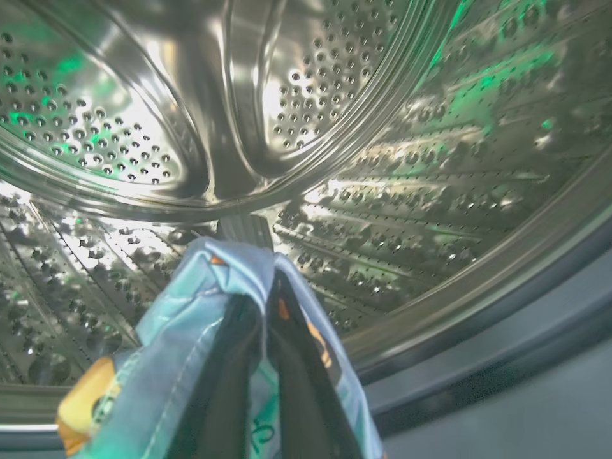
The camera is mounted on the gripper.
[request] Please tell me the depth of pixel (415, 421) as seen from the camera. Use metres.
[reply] ~0.129 metres
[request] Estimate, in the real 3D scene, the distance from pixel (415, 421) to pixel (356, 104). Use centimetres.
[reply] ~27.6 centimetres
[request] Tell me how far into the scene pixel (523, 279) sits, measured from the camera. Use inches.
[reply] ~5.0 inches
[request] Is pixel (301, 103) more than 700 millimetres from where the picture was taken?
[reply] no
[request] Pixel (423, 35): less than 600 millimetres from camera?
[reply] yes
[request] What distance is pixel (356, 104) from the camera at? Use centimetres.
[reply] ~32.0 centimetres
